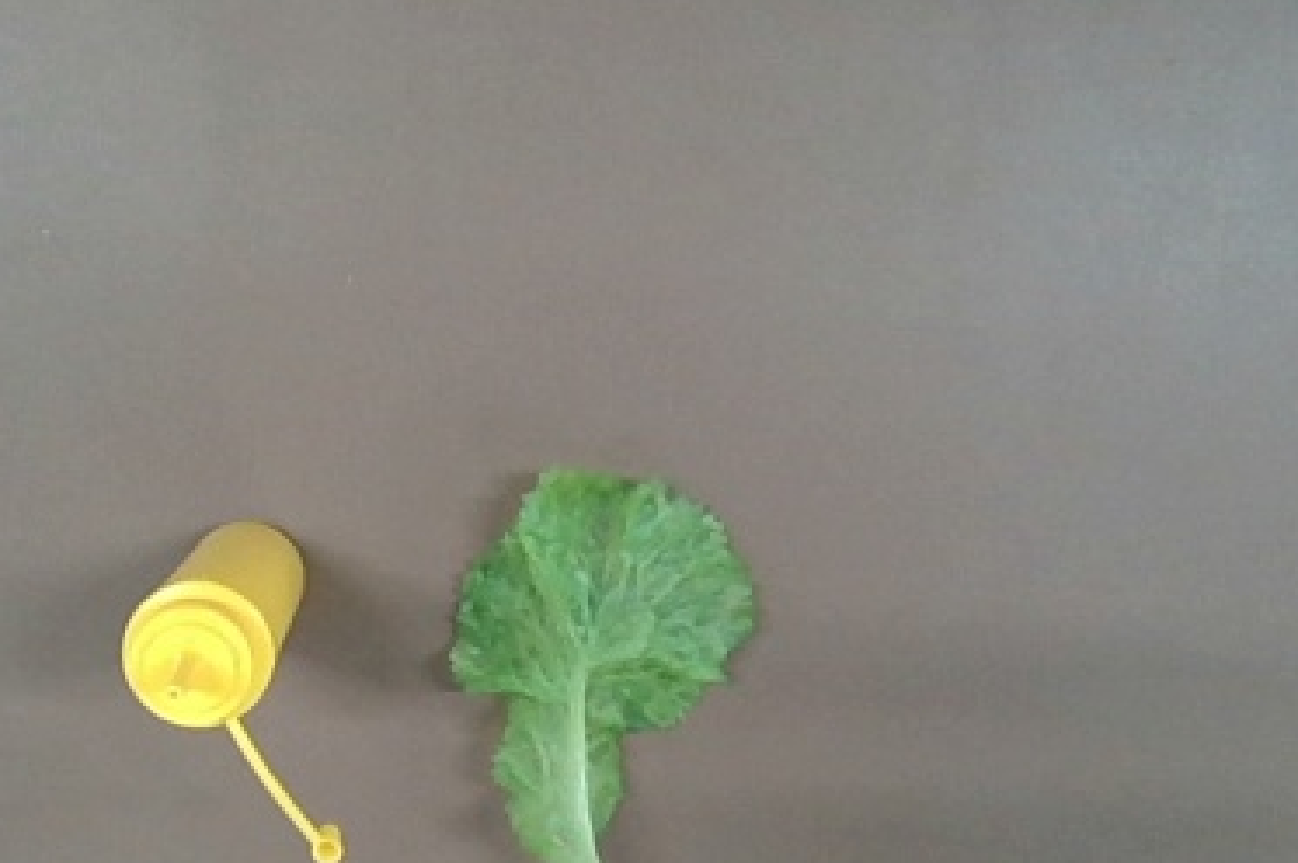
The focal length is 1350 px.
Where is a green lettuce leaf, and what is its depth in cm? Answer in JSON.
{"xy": [607, 610], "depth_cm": 54.6}
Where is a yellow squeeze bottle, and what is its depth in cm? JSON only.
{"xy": [207, 635], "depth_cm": 41.2}
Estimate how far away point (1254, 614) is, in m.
0.57
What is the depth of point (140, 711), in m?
0.57
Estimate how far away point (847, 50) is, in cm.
52.8
